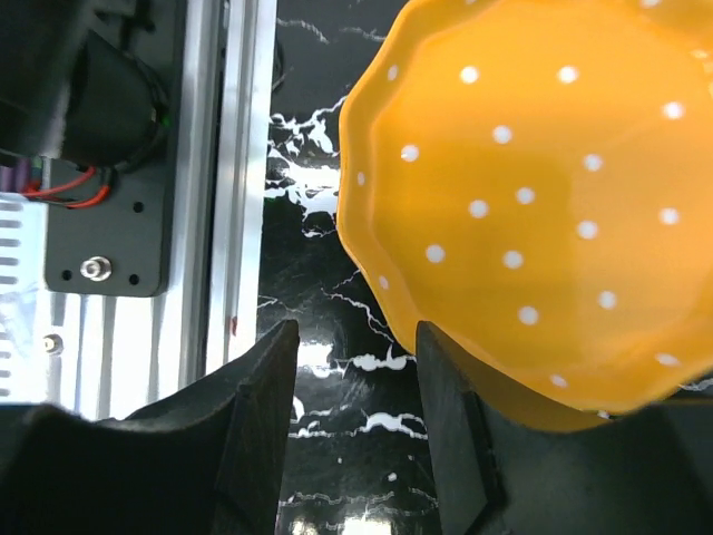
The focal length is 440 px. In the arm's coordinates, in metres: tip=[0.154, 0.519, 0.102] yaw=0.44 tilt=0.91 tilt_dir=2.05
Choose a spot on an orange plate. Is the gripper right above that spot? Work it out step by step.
Orange plate: pixel (526, 200)
Spot straight below the gripper: (366, 313)
Offset right in the image ≈ 0.072 m
Offset up in the image ≈ 0.052 m
Image right, in the arm's axes = (cos(yaw), sin(yaw)) = (cos(0.44), sin(0.44)) = (0.905, 0.426)
Image up, in the arm's axes = (-sin(yaw), cos(yaw)) = (-0.426, 0.905)
Move = offset right · image right + offset up · image up = 0.072 · (0.905, 0.426) + 0.052 · (-0.426, 0.905) = (0.043, 0.078) m
Goal = tip + move = (0.154, 0.519) + (0.043, 0.078) = (0.197, 0.597) m
Distance to move = √(0.043² + 0.078²) = 0.089 m
Lined up (within 0.02 m)? 0.089 ≥ 0.02, so no
